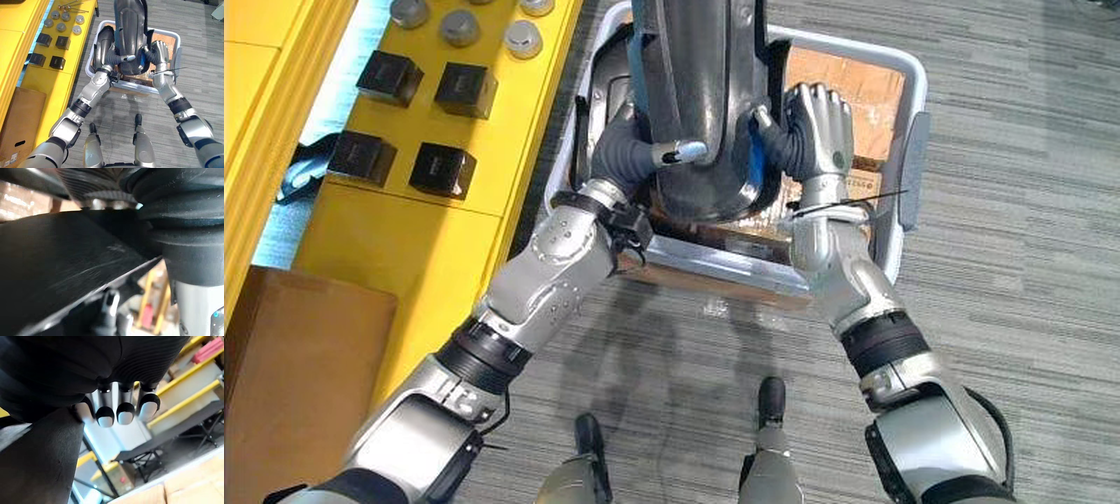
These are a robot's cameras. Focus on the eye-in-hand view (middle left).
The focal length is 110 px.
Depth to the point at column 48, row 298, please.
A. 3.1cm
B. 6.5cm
B

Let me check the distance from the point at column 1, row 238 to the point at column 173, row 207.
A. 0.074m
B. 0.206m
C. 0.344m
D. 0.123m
D

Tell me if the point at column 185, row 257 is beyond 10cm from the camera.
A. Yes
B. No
B

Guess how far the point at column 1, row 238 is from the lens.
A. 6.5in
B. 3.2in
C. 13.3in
B

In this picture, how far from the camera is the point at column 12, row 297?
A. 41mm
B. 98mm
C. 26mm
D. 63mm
D

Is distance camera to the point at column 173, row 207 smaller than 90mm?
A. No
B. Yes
B

